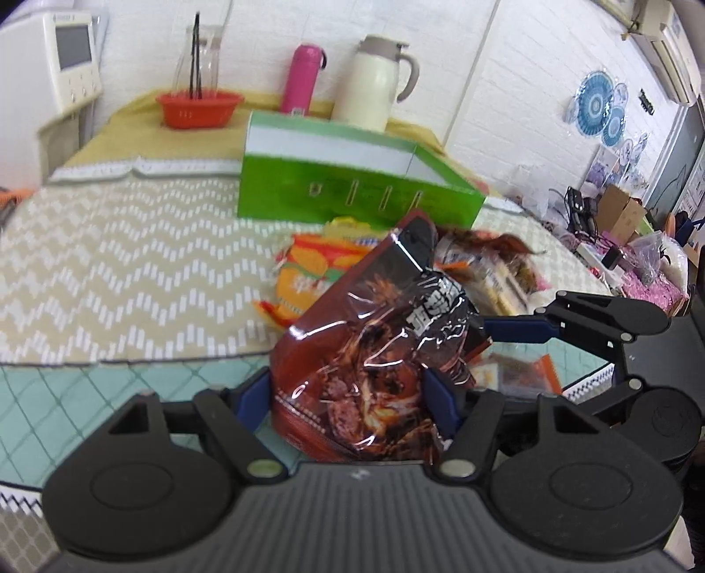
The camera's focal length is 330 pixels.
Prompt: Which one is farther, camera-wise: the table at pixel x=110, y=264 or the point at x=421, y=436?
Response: table at pixel x=110, y=264

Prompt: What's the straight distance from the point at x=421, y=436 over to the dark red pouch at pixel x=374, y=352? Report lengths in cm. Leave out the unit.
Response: 4.4

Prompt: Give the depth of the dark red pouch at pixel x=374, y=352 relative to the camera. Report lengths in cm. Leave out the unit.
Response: 14.6

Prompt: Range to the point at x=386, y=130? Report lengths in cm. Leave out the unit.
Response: 79.1

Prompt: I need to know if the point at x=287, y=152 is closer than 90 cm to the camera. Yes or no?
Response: Yes

